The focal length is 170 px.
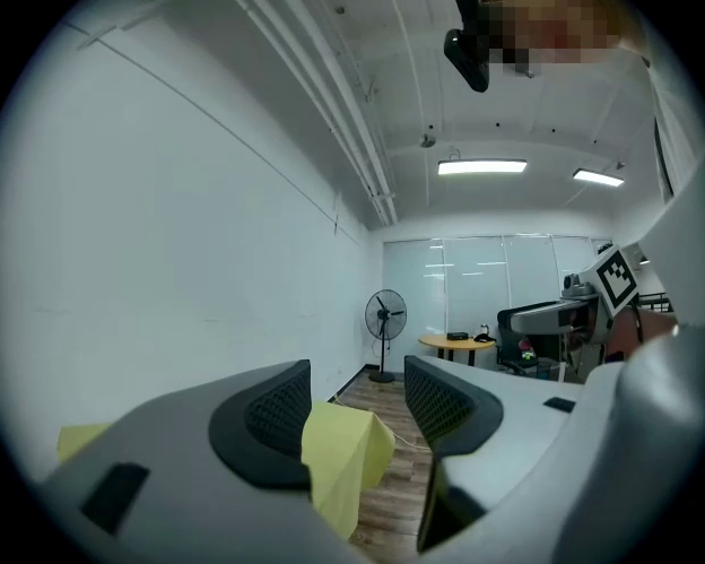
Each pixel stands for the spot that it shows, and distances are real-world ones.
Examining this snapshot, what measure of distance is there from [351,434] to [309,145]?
6.982ft

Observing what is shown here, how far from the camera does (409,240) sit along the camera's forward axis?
2874 millimetres

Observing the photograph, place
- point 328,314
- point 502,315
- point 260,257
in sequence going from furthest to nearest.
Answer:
point 502,315 → point 328,314 → point 260,257

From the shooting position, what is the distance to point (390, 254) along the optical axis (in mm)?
2968

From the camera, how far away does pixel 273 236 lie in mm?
1086

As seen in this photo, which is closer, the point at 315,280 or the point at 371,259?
the point at 315,280

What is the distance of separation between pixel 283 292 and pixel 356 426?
3.113ft

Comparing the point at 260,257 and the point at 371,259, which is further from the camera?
the point at 371,259

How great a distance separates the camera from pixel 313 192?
1517mm

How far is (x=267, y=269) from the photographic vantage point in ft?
3.40

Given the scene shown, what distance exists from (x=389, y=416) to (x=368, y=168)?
106.37 inches

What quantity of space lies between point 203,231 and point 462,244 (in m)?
3.22

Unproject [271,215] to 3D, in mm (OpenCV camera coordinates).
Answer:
(-550, -453, 1052)

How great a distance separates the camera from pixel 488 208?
2413mm

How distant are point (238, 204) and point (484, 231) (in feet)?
10.96

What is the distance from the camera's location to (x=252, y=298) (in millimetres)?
929

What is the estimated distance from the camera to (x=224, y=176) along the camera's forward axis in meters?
0.70

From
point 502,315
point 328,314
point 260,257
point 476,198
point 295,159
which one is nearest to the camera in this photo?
point 260,257

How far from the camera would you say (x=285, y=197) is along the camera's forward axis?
116.2cm

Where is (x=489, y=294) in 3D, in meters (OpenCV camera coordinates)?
(2.206, 0.208, 2.305)

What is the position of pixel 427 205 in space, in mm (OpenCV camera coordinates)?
(1382, -1415, 2823)

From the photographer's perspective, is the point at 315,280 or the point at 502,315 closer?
the point at 315,280

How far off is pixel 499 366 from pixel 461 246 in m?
2.08
